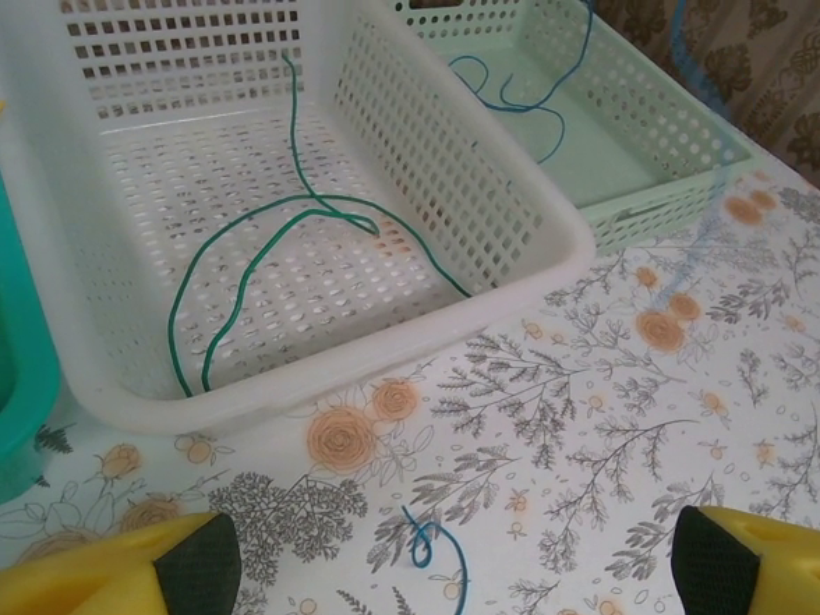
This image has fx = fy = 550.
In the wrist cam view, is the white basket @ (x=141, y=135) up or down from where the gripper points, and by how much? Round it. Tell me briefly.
1 inch up relative to the gripper axis.
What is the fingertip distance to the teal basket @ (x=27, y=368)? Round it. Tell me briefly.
Something like 7 inches.
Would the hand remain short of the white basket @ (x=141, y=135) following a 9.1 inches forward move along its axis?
yes
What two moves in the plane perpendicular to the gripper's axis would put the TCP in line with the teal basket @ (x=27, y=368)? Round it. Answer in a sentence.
It's 6 inches to the left and 1 inch down in the gripper's frame.
